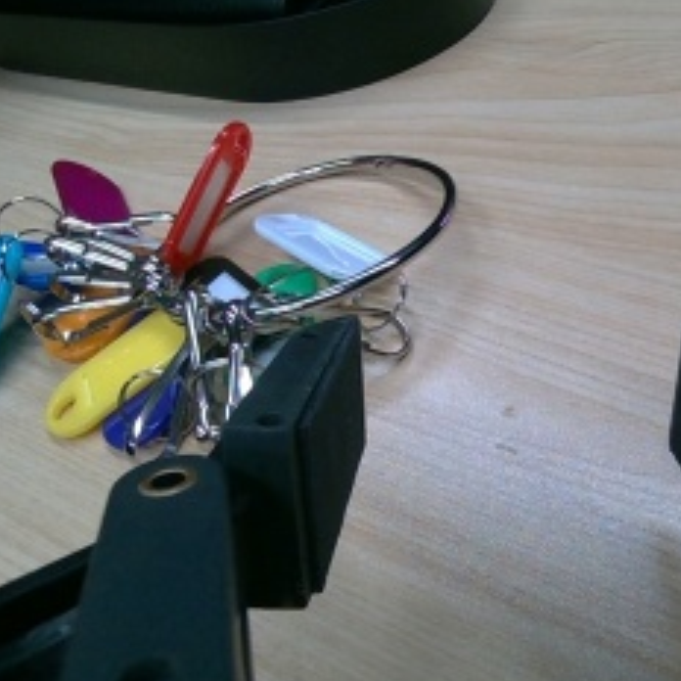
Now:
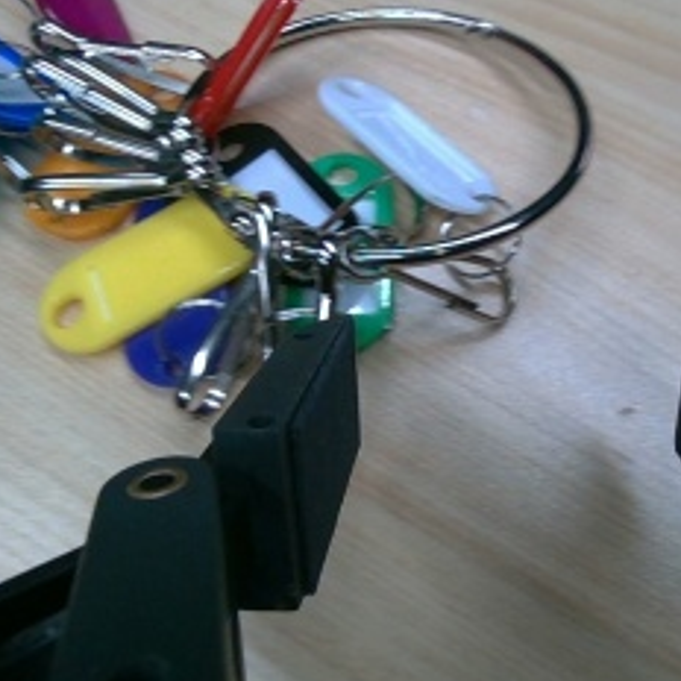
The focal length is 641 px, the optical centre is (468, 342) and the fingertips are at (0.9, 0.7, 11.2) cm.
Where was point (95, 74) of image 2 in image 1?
[97, 243]
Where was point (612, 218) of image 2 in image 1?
[495, 269]
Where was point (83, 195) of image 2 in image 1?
[82, 323]
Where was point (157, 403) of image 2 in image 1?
[123, 465]
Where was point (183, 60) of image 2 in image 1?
[157, 223]
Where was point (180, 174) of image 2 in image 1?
[142, 288]
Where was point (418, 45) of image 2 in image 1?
[343, 185]
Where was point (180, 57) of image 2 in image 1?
[155, 221]
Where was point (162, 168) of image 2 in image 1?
[132, 289]
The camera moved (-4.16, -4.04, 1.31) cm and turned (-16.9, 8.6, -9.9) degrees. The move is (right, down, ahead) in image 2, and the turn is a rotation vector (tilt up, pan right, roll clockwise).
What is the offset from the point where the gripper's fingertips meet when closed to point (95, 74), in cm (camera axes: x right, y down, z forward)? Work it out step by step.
In image 1: (97, 243)
Lens distortion: small
Without the rotation = (97, 243) rotated by (16.9, -8.6, 9.9) degrees = (-55, -82)
Shift in y = -82 - 74 = -156 px
Pixels from centre = -82 - 342 = -424 px
Depth = (focal length × move down - pixels from centre × move ahead) / shift = (641 × (-4.04) - (-424) × 1.31) / (-156) = (-2589.64 - (-555.44)) / (-156) = -2034.2 / (-156) = 13.0 cm
Right of the camera = (x - centre x) × depth / focal length = (95 - 468) × 13.0 / 641 = -7.6 cm
Down from the camera = (y - centre y) × depth / focal length = (74 - 342) × 13.0 / 641 = -5.4 cm
From the fingertips = (right, down, depth) - fingertips = (-7.6, -5.4, 13.0) - (0.9, 0.7, 11.2) = (-8.5, -6.1, 1.8) cm
Between the fingers? no
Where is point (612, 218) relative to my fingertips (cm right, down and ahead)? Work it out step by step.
In image 1: (495, 269)
Lens distortion: small
Without the rotation = (495, 269) rotated by (16.9, -8.6, 9.9) degrees = (427, 62)
Shift in x = 427 - 612 = -185 px
Pixels from centre = 427 - 468 = -41 px
Depth = (focal length × move right - pixels from centre × move ahead) / shift = (641 × (-4.16) - (-41) × 1.31) / (-185) = (-2666.56 - (-53.71)) / (-185) = -2612.85 / (-185) = 14.1 cm
Right of the camera = (x - centre x) × depth / focal length = (612 - 468) × 14.1 / 641 = 3.2 cm
Down from the camera = (y - centre y) × depth / focal length = (218 - 342) × 14.1 / 641 = -2.7 cm
From the fingertips = (right, down, depth) - fingertips = (3.2, -2.7, 14.1) - (0.9, 0.7, 11.2) = (2.3, -3.4, 2.9) cm
Between the fingers? no
